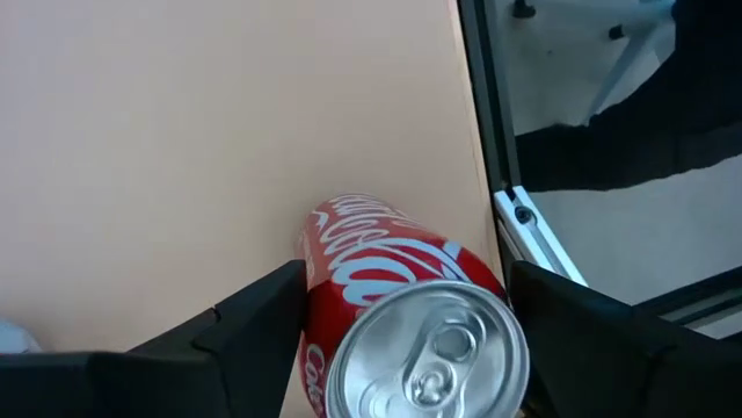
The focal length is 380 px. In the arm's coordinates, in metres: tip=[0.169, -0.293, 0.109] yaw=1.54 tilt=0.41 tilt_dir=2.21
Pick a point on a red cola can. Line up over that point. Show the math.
Red cola can: pixel (401, 308)
Spot straight below the gripper: (409, 278)
Gap right in the image ≈ -0.014 m
Gap up in the image ≈ 0.003 m
Image right, in the arm's axes = (cos(yaw), sin(yaw)) = (cos(1.54), sin(1.54)) = (0.031, 1.000)
Image up, in the arm's axes = (-sin(yaw), cos(yaw)) = (-1.000, 0.031)
Move = gap right × image right + gap up × image up = -0.014 × (0.031, 1.000) + 0.003 × (-1.000, 0.031) = (-0.003, -0.014) m
New position = tip + move = (0.169, -0.293) + (-0.003, -0.014) = (0.166, -0.307) m
Distance to move = √((-0.003)² + (-0.014)²) = 0.014 m
Lined up to begin with (within 0.02 m)? 0.014 < 0.02, so yes
